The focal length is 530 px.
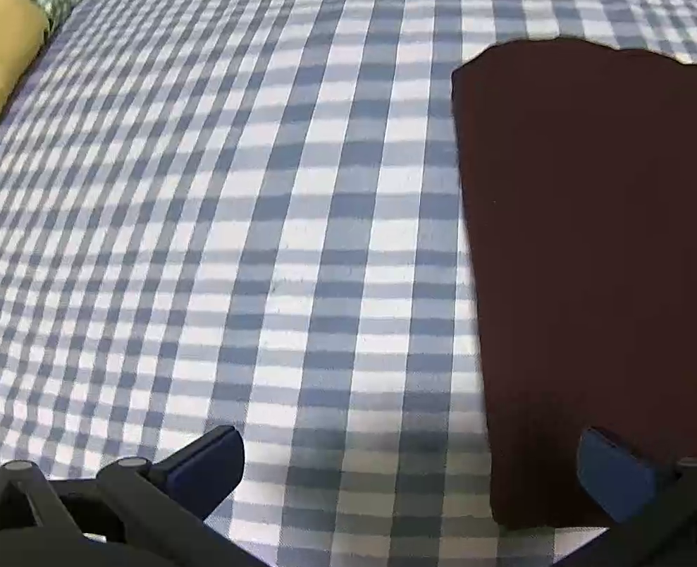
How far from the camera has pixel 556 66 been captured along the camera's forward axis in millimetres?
369

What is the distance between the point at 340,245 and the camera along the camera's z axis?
14.48 inches

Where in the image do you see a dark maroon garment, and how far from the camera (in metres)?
[674,268], 0.302 metres

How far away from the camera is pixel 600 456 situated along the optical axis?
12.0 centimetres

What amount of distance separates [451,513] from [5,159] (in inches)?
23.74

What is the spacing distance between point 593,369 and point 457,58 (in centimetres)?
31.0

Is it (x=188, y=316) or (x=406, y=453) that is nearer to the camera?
(x=406, y=453)

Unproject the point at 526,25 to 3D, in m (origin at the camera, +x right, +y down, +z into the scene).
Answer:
(0.171, -0.262, 0.459)

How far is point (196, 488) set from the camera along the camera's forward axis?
4.51 inches

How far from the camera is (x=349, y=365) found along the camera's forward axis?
1.068 feet

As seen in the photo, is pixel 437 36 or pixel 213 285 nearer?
pixel 213 285

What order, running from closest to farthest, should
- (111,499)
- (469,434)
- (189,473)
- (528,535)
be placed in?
1. (111,499)
2. (189,473)
3. (528,535)
4. (469,434)

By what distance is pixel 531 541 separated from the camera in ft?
0.832

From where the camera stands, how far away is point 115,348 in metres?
0.364

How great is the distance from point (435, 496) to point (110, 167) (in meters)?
0.408

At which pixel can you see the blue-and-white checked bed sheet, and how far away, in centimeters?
[237, 211], 40.1 centimeters

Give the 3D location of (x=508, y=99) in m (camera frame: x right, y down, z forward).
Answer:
(0.121, -0.145, 0.376)

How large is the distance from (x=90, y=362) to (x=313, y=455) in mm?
191

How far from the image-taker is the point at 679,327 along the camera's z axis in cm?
28.4
